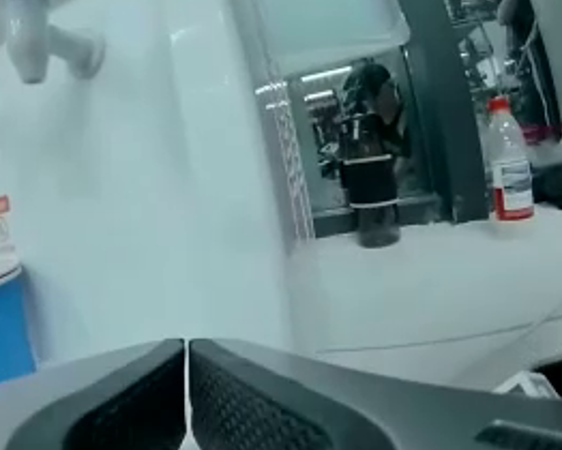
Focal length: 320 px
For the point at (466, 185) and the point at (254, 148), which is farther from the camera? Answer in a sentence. My answer is the point at (466, 185).
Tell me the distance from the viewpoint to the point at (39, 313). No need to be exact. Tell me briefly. 18 centimeters from the camera.
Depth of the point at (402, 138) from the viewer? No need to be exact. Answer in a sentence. The point at (402, 138) sits about 79 centimeters away.
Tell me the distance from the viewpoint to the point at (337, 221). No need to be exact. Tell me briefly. Somewhere near 73 centimeters.
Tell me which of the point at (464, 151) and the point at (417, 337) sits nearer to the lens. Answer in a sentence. The point at (417, 337) is the nearer one.
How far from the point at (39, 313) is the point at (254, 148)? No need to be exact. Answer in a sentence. My estimate is 18 centimeters.
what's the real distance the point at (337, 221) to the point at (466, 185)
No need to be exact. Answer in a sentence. That's roughly 27 centimeters.
